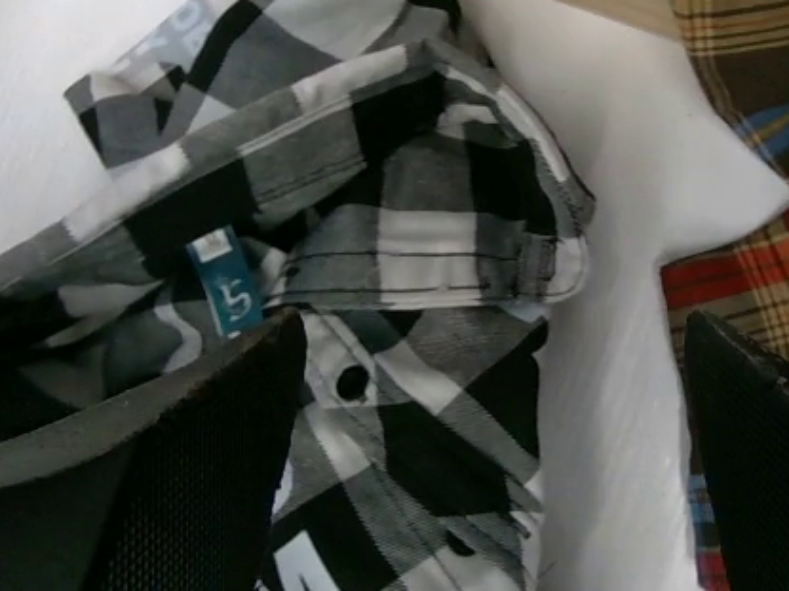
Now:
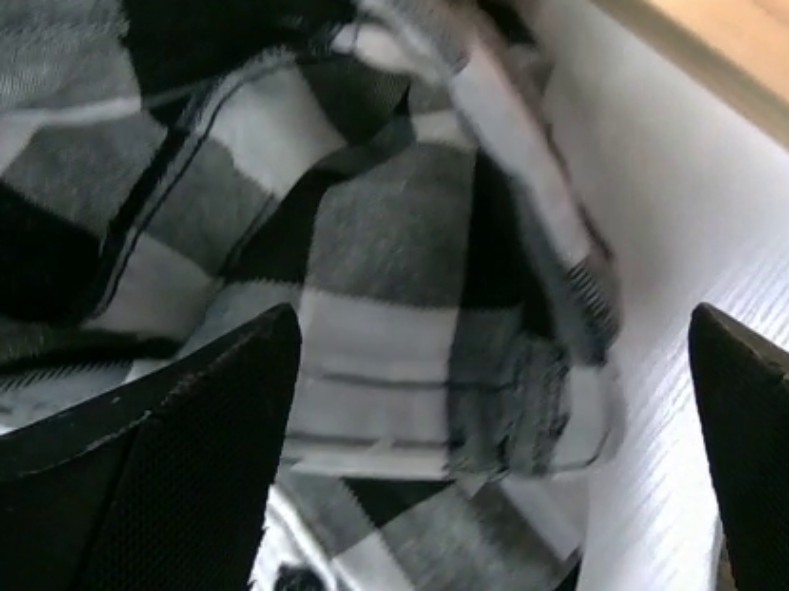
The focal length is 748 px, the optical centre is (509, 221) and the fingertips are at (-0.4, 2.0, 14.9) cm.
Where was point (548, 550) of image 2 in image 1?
[518, 319]
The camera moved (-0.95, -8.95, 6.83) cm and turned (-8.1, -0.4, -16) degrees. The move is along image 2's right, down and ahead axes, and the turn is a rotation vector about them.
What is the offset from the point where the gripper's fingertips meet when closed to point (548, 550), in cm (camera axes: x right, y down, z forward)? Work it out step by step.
In image 1: (518, 319)
Lens distortion: small
Without the rotation = (518, 319) rotated by (8.1, 0.4, 16) degrees = (511, 213)
Parallax in y = 213 − 550 = -337 px
Pixels from centre = 213 − 221 = -8 px
Depth = (focal length × move down − pixels from centre × move ahead) ÷ parallax = (748 × (-8.95) − (-8) × 6.83) ÷ (-337) = (-6694.6 − (-54.64)) ÷ (-337) = -6639.96 ÷ (-337) = 19.7 cm
Right of the camera = (x − centre x) × depth ÷ focal length = (548 − 509) × 19.7 ÷ 748 = 1.0 cm
Down from the camera = (y − centre y) × depth ÷ focal length = (550 − 221) × 19.7 ÷ 748 = 8.7 cm
From the fingertips = (right, down, depth) − fingertips = (1.0, 8.7, 19.7) − (-0.4, 2.0, 14.9) = (1.4, 6.7, 4.8) cm
Between the fingers? no
